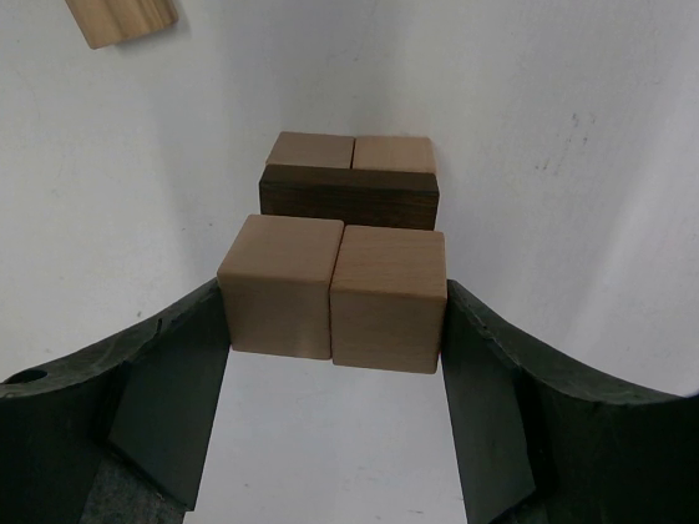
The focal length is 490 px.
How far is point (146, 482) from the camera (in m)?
0.09
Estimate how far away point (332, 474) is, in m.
0.33
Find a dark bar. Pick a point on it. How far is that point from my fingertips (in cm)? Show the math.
Where the fingertips would meet: pixel (335, 286), depth ≈ 14.9 cm
Dark bar: pixel (348, 196), depth ≈ 16.4 cm
Ahead = object depth - fingertip depth = 16.4 - 14.9 = 1.5 cm
Right of the fingertips ≈ 0.4 cm
Down from the fingertips ≈ -2.8 cm
Total distance = √(ahead² + right² + down²) = √(1.5² + 0.4² + (-2.8)²) = 3.2 cm
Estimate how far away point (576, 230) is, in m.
0.22
